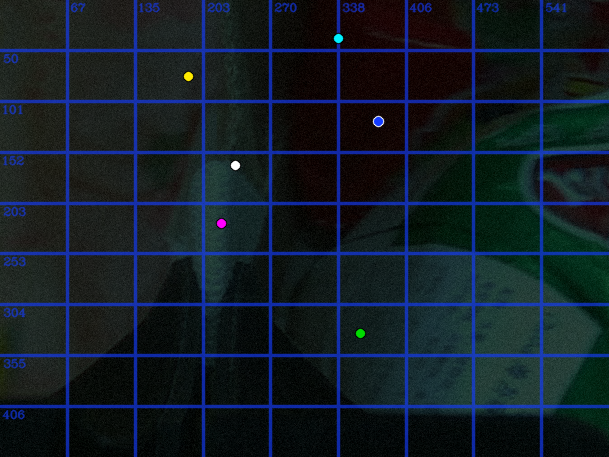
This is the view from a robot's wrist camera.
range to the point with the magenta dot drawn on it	12.6 cm
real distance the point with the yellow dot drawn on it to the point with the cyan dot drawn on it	6.2 cm
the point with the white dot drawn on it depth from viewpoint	14.1 cm
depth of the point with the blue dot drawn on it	28.8 cm
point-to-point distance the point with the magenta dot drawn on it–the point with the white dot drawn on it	1.9 cm
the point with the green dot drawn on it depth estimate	17.6 cm
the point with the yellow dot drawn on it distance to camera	28.1 cm
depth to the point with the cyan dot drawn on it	27.1 cm
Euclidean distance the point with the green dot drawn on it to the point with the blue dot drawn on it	13.3 cm
